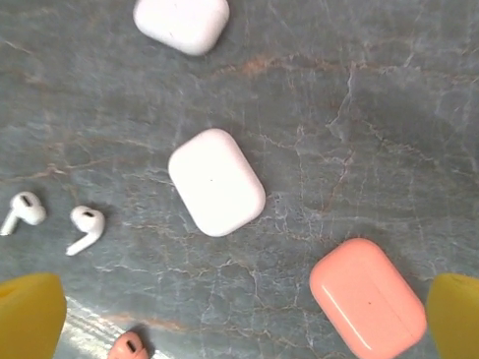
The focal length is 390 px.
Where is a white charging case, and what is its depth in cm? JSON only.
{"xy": [218, 188], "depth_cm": 21.8}
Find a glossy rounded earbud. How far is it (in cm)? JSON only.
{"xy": [127, 351], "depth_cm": 21.7}
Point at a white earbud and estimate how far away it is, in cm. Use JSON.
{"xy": [88, 218], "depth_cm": 23.2}
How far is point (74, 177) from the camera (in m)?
0.253
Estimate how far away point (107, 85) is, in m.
0.263
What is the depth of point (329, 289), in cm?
20.1
